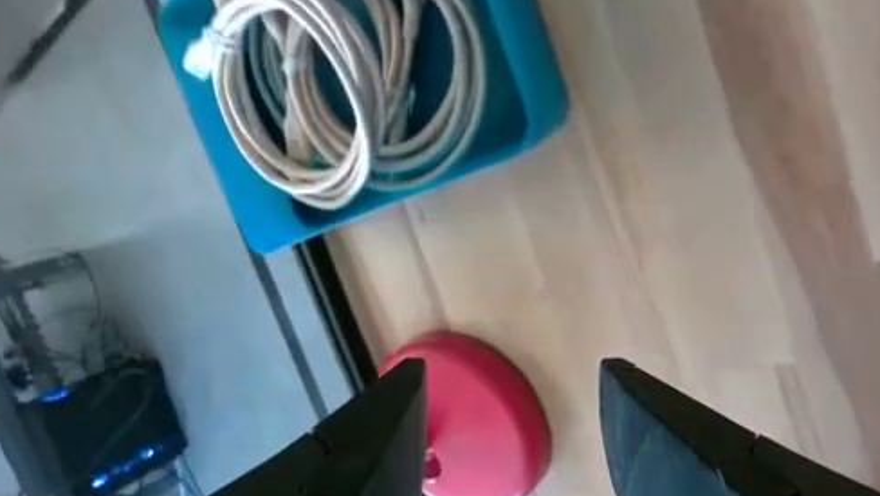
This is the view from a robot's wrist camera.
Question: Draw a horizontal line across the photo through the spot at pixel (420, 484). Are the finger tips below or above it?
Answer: above

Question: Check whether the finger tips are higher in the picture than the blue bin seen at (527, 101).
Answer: no

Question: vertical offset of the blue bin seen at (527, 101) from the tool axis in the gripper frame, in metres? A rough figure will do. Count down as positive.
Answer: -0.05

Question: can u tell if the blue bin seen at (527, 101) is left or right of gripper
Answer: right

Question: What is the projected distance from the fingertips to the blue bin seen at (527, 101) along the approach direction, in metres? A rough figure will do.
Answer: 0.20

